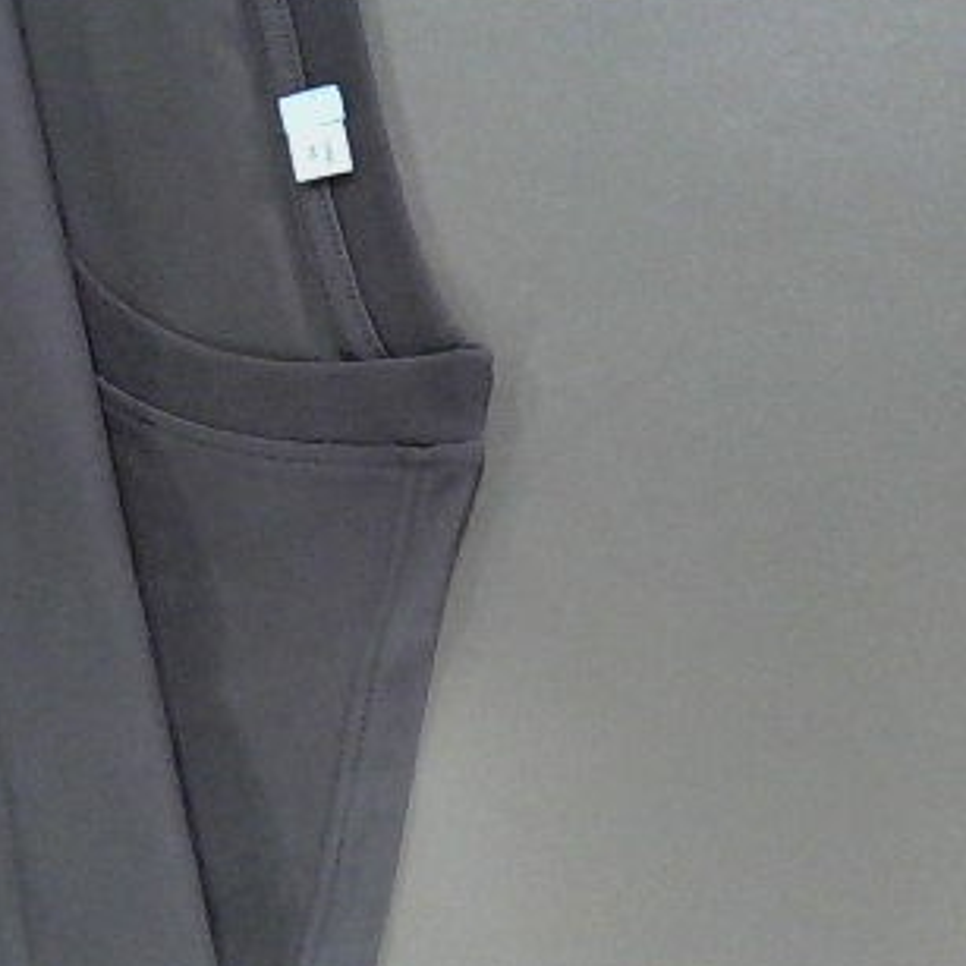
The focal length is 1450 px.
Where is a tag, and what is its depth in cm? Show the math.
Position in the image: (313, 114)
Endpoints: (308, 89), (325, 178)
Size in pixels = √((325 − 308)² + (178 − 89)²) = 91 px
Physical size ≈ 1.9 cm
Distance = focal length × physical size / size in pixels = 1450 × 1.9 / 91 = 30.3 cm
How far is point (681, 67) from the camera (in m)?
0.288
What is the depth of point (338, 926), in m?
0.300
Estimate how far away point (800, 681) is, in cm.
28.0
